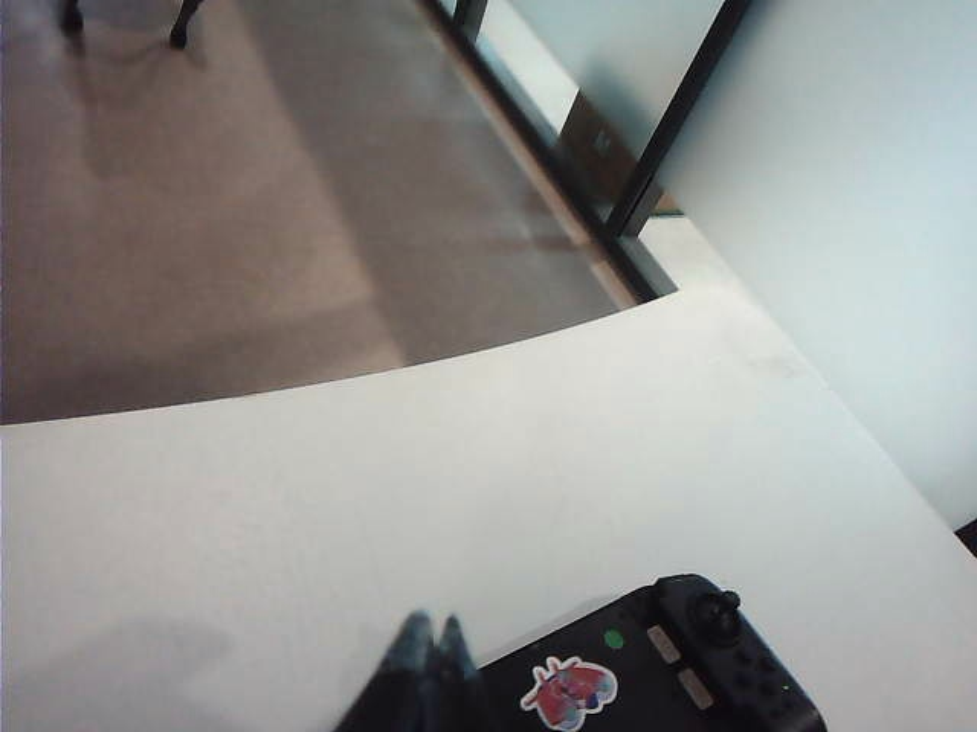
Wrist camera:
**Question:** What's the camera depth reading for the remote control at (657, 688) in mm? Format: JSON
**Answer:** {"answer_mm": 357}

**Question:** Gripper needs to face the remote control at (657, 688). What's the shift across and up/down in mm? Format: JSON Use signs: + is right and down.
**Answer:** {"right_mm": 87, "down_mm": 237}

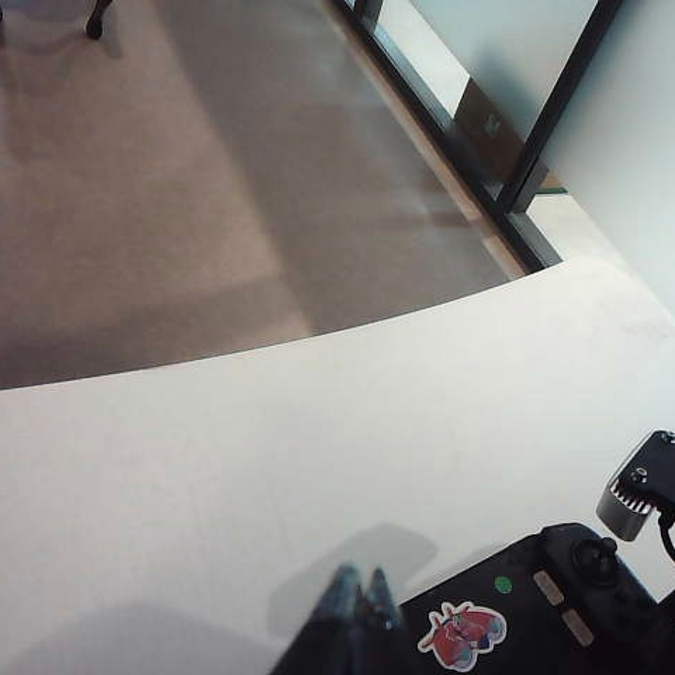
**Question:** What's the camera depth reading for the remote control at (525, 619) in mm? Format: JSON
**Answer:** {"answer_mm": 359}

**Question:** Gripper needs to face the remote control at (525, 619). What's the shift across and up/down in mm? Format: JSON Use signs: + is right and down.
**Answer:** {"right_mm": 64, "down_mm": 231}

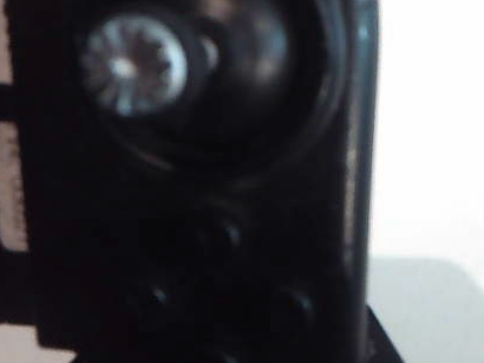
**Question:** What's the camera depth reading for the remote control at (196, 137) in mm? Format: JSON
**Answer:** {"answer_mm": 69}

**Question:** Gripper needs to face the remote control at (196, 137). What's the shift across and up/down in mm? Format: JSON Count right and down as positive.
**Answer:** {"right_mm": -4, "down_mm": -44}

